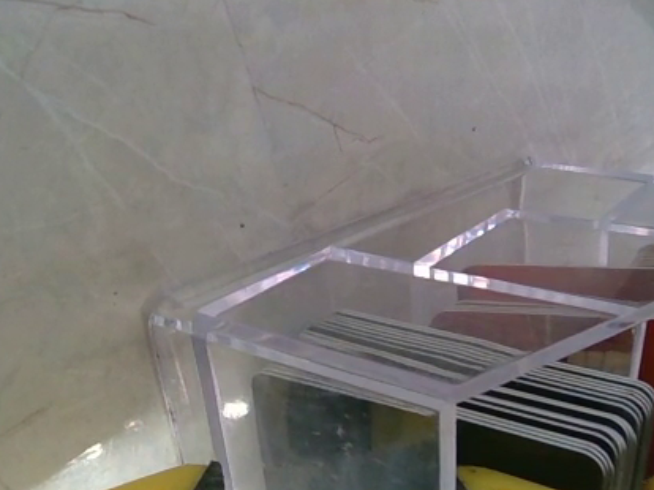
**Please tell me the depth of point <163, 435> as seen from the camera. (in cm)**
10.4

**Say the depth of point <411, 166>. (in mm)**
123

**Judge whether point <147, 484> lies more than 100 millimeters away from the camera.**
no

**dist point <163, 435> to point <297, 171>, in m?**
0.050

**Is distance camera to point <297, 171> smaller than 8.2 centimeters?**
no

